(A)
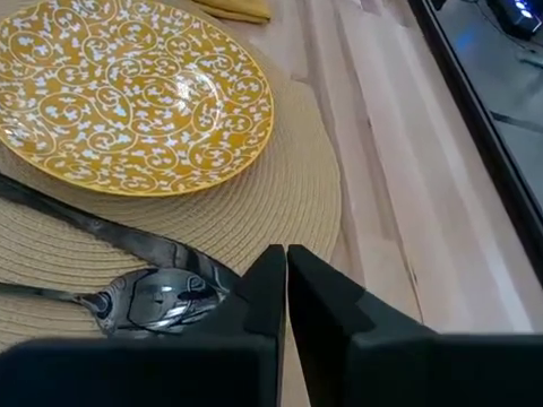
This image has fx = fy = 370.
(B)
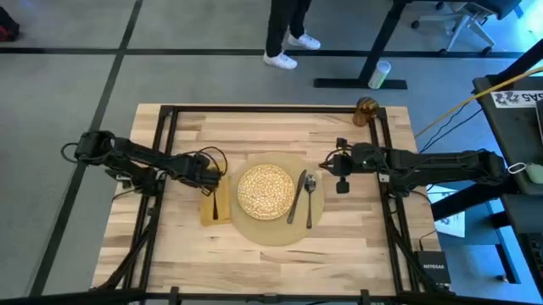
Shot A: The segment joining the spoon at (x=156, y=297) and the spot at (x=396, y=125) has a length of 12.2 inches.
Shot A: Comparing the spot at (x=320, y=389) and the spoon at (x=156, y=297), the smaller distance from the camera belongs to the spot at (x=320, y=389).
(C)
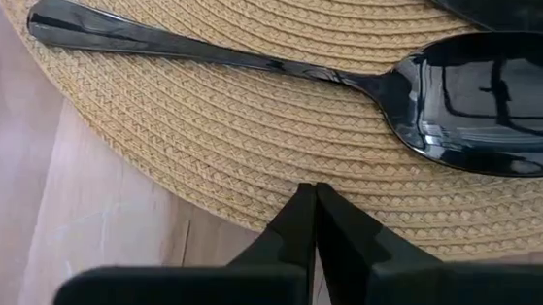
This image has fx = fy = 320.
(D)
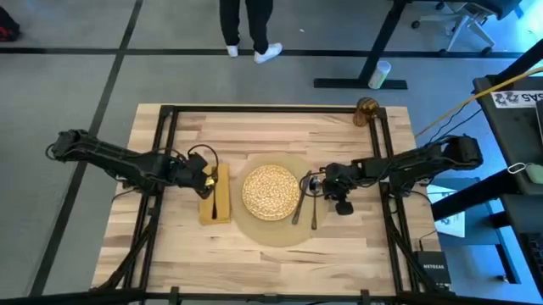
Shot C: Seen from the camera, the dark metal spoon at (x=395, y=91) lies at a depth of 4.0 inches.
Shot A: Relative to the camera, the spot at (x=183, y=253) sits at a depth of 8.8 inches.
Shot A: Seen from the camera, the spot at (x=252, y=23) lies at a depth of 16.4 inches.
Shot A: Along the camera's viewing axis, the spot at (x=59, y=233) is 8.2 inches out.
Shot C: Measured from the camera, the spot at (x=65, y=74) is 4.8 inches away.
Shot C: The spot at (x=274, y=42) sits 4.4 inches from the camera.
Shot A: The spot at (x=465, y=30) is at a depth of 108.7 inches.
